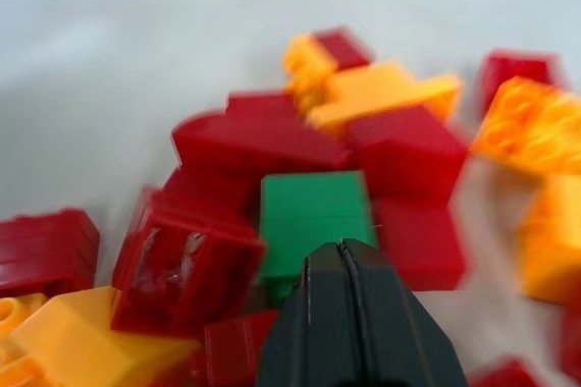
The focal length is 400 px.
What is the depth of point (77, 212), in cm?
13.5
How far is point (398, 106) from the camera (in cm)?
14.7
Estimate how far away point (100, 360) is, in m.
0.091
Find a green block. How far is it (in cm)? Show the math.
Location: (309, 209)
Endpoints: (261, 230), (372, 224)
Apparent size = √((372 - 261)² + (230 - 224)²) = 111 px
Physical size ≈ 3.1 cm
Depth = focal length · physical size / apparent size = 400 · 3.1 / 111 = 11.2 cm
